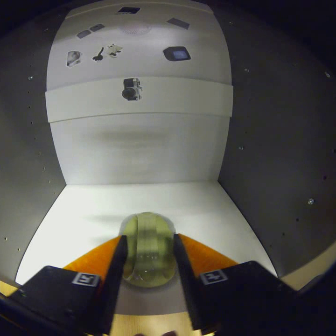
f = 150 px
How distant is the white cabinet floor located at (x=109, y=205) from the point at (x=96, y=281)?
[a] 36.4cm [b] 63.5cm [c] 20.8cm
Answer: [c]
How far is it from the white back wall located at (x=137, y=148) over to the point at (x=108, y=204)?
[a] 27.5cm [b] 12.9cm
Answer: [b]
Given 10cm, is the white cabinet floor located at (x=109, y=205) nearer the camera than that?
[a] Yes [b] No
Answer: [b]
